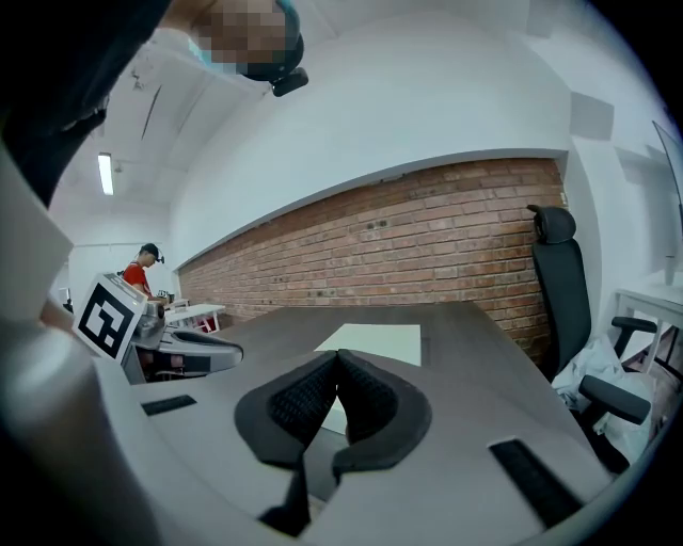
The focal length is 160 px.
the point at x=196, y=231 range from camera = 1.72 metres
the point at x=321, y=179 distance from the point at x=430, y=311 = 0.86 metres
the point at x=421, y=169 range from camera = 0.66 metres
farther target (the point at x=430, y=311, the point at x=212, y=309) = the point at x=212, y=309
